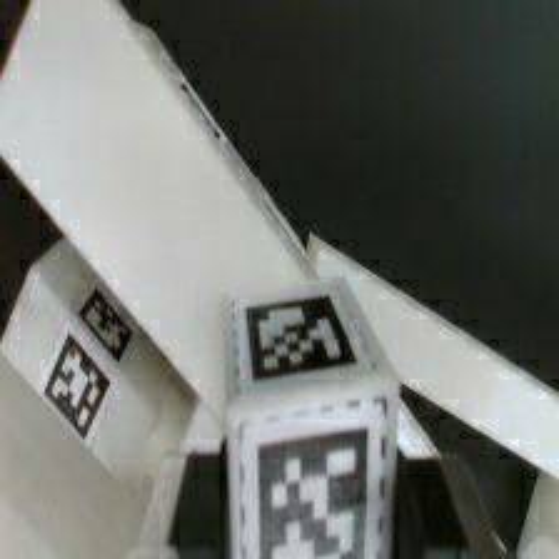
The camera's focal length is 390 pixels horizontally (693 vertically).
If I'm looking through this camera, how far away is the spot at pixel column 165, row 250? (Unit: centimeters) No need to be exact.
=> 12
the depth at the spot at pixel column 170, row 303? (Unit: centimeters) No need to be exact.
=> 12
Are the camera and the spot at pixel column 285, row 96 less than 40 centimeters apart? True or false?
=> True.
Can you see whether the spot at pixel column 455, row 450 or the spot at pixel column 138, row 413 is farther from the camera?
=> spot at pixel column 455, row 450
